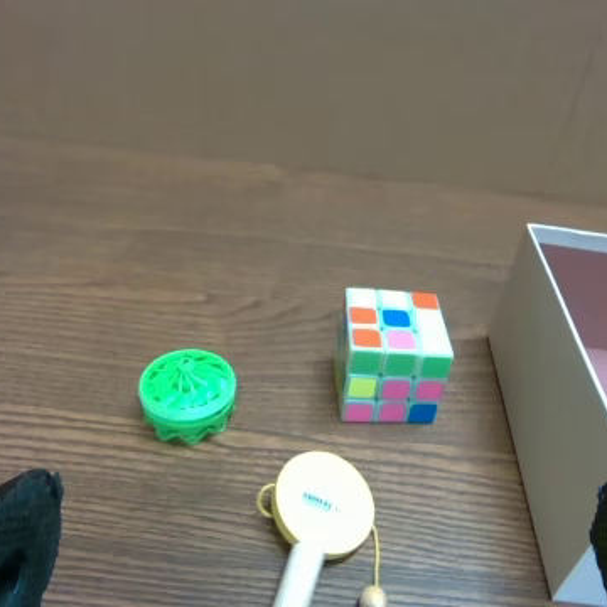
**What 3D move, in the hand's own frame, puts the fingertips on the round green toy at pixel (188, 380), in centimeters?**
Left by 7.8 cm, down by 9.6 cm and forward by 17.9 cm

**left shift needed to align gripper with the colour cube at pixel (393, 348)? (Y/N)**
N

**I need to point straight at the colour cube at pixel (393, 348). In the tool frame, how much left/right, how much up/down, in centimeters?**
Right by 3.3 cm and down by 7.6 cm

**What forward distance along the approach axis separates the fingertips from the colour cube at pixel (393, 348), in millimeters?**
179 mm

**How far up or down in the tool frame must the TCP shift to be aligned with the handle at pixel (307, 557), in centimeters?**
Down by 12.9 cm

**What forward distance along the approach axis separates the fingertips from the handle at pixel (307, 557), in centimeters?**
9.3 cm

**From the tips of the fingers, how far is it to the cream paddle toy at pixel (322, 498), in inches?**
6.8 in

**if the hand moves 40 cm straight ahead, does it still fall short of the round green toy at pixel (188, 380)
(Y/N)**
N

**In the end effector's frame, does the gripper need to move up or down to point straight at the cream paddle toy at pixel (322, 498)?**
Down

